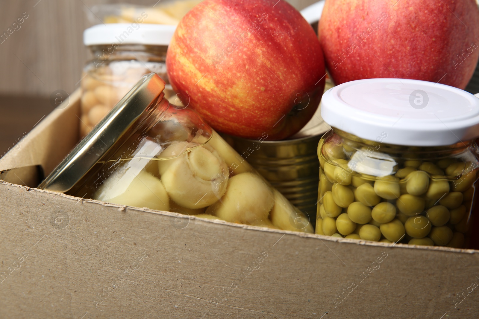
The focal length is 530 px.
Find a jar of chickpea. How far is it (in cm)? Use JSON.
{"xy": [121, 65], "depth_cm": 36.0}
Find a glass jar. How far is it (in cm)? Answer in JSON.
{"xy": [169, 165], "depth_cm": 25.4}
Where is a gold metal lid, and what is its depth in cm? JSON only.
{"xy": [107, 133], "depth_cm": 24.6}
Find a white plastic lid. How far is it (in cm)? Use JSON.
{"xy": [129, 34], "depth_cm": 33.9}
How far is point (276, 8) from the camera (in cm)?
29.9
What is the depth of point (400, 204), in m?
0.230
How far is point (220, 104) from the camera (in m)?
0.293
